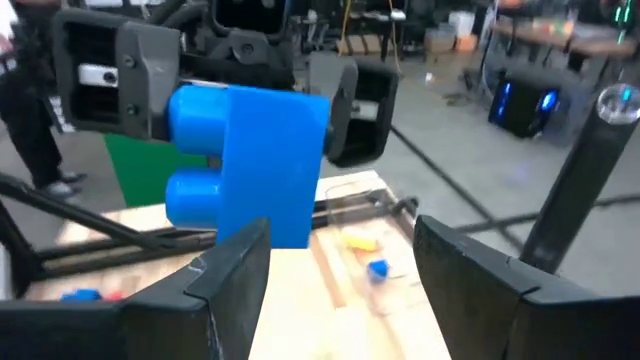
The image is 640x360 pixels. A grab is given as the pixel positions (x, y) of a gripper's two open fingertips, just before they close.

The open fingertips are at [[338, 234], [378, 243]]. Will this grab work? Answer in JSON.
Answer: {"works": true}

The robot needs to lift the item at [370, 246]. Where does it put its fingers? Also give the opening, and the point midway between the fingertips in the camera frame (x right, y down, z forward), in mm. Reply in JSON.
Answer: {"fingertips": [[337, 237], [377, 248]], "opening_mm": 86, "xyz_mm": [80, 136, 679]}

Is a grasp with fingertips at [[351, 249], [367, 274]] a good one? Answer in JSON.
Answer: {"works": false, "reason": "finger_hits_object"}

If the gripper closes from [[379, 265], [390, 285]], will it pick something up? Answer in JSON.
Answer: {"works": true}

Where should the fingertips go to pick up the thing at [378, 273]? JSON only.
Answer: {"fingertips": [[359, 280], [393, 272]]}

